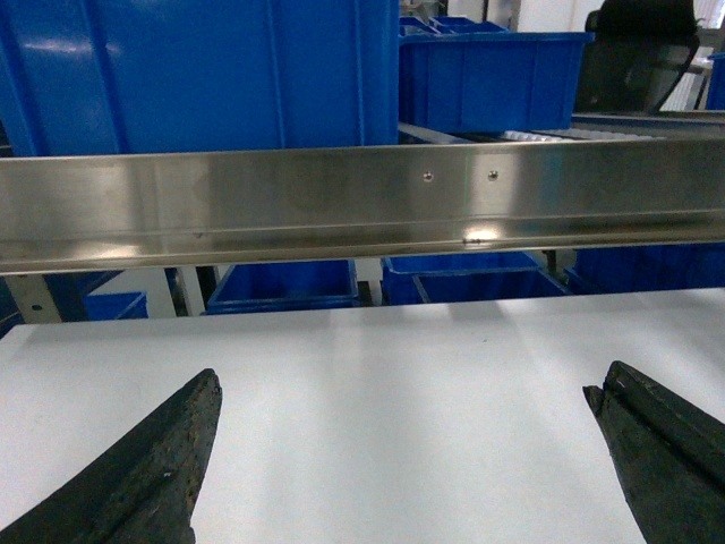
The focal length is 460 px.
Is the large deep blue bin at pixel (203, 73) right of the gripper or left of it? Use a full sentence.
With the gripper as reference, the large deep blue bin at pixel (203, 73) sits to the left.
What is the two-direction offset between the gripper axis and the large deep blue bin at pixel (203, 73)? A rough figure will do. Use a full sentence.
To line the gripper up with the large deep blue bin at pixel (203, 73) in its own frame, it should move 14 cm to the left and 3 cm up.
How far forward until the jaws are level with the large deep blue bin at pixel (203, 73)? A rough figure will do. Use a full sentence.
To be level with the large deep blue bin at pixel (203, 73), the gripper must still advance 33 cm.
